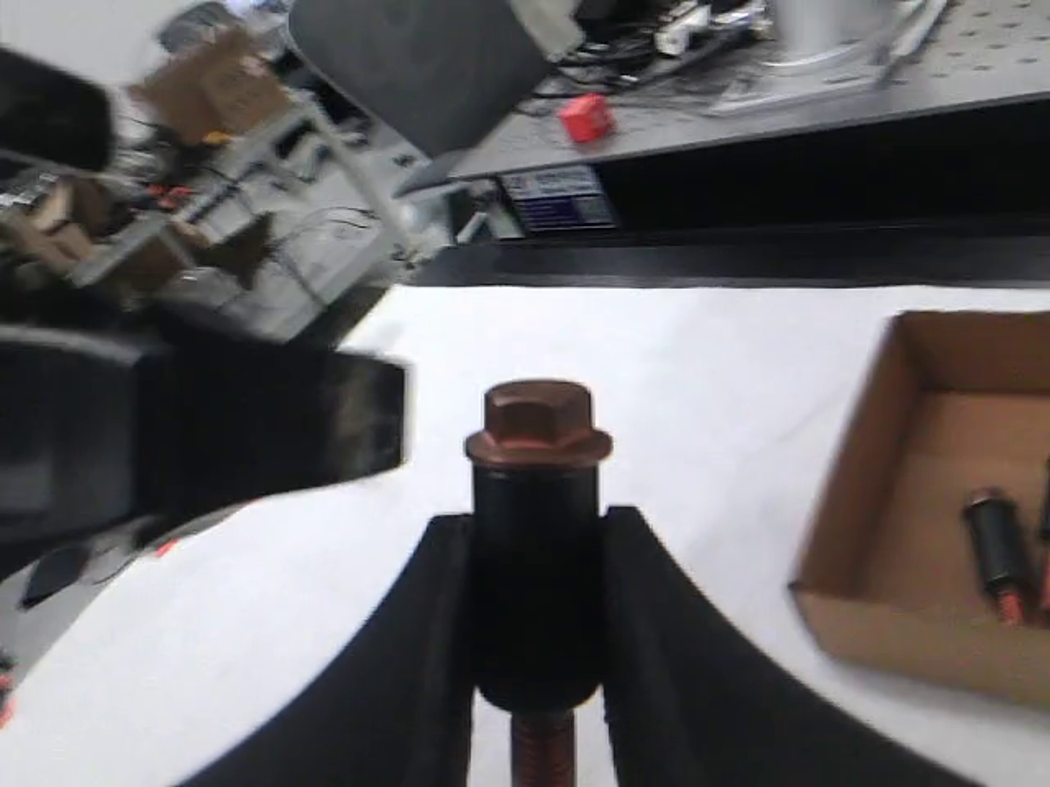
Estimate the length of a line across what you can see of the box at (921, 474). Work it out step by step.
True span: about 16.5 cm
Edge pixels: (921, 313), (921, 677)
Span in pixels = 677 - 313 = 364 px
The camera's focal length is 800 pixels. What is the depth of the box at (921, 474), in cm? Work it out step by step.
Depth = focal length * true span / span in pixels = 800 * 16.5 / 364 = 36.3 cm
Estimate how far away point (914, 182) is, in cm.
50.2
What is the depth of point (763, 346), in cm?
49.7
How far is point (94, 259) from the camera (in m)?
1.879
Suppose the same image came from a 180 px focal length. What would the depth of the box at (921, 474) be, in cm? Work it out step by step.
Depth = focal length * true span / span in pixels = 180 * 16.5 / 364 = 8.2 cm
